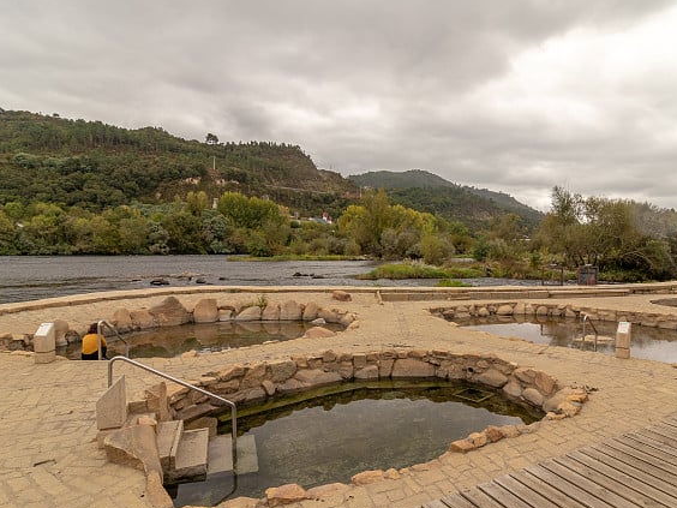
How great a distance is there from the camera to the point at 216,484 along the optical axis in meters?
4.44

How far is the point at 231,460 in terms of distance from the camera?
188 inches

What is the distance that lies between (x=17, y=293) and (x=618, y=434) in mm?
26141

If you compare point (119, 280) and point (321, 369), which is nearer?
point (321, 369)

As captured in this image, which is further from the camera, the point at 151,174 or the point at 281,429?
the point at 151,174

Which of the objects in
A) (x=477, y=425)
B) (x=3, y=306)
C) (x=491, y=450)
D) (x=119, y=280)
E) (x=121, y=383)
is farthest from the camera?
(x=119, y=280)

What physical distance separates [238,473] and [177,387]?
84.0 inches

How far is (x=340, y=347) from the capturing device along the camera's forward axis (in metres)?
8.23

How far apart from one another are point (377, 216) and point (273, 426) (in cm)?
4727

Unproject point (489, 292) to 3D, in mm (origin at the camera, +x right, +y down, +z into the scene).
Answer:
(5584, 1430, 14913)

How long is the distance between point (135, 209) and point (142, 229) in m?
10.9

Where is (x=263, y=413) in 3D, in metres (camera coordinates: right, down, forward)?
(-1.10, 2.44, 6.51)

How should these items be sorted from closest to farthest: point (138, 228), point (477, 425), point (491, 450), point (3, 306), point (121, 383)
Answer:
1. point (491, 450)
2. point (121, 383)
3. point (477, 425)
4. point (3, 306)
5. point (138, 228)

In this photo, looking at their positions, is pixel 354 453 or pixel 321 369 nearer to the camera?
pixel 354 453

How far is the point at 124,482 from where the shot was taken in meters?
3.68

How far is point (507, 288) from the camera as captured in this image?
15.0 metres

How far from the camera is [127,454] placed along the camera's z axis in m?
3.98

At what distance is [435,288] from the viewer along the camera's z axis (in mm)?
14983

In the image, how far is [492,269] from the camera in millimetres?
27053

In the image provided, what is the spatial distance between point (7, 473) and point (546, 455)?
4.71m

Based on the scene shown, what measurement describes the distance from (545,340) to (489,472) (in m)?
7.24

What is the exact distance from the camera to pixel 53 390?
6.20 meters

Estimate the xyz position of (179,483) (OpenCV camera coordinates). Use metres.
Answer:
(-1.60, 2.36, 4.46)
